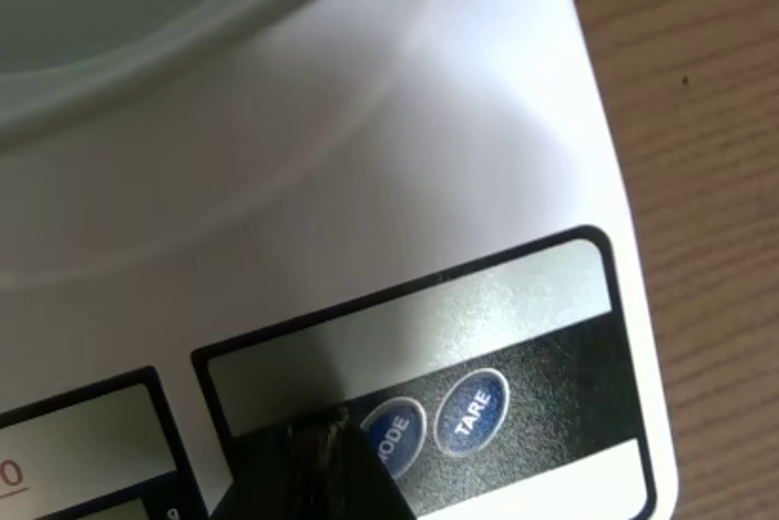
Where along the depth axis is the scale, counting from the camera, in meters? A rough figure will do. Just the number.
0.09
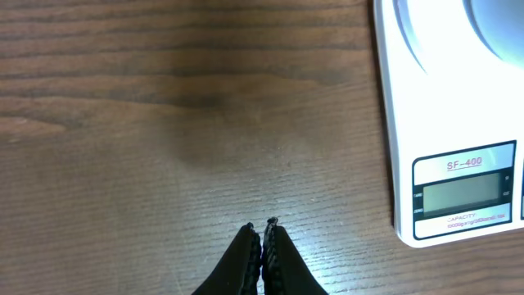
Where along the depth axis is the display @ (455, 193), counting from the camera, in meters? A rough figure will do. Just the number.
0.16
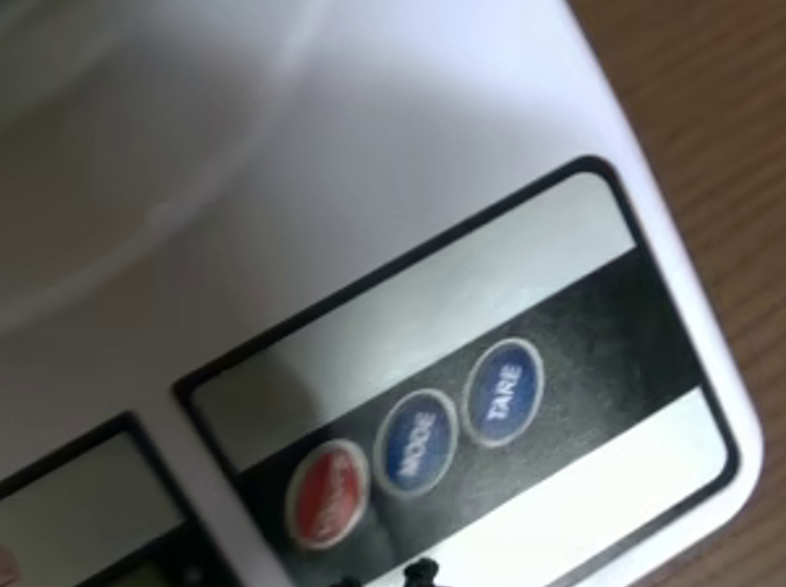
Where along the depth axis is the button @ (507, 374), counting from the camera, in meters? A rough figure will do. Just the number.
0.12
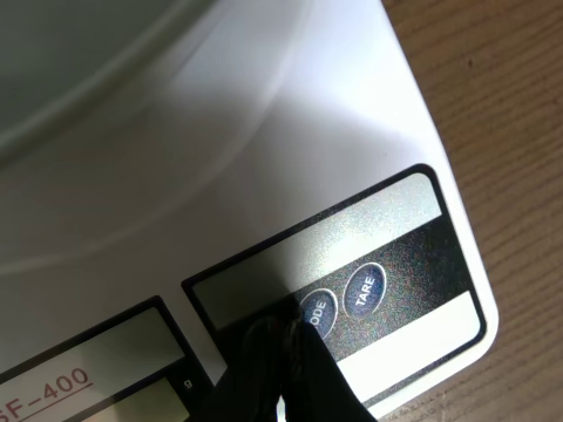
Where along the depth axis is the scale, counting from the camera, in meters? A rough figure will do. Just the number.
0.09
